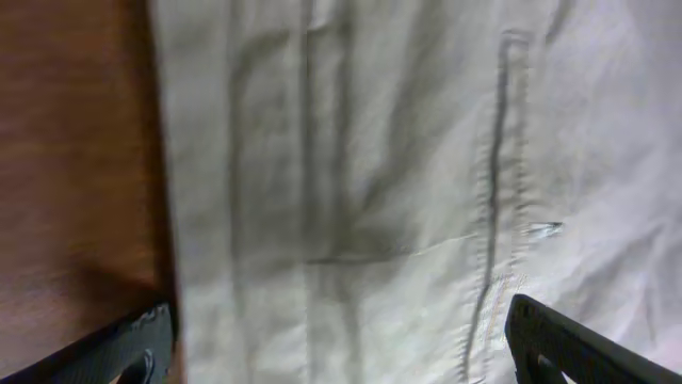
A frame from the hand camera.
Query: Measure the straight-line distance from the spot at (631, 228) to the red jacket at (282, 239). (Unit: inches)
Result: I can't find the red jacket in this picture.
Query: Give a pixel on the cloth, and its distance along the optical axis in inches.
Result: (405, 160), 5.0 inches
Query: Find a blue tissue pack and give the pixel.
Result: This photo doesn't show any blue tissue pack.
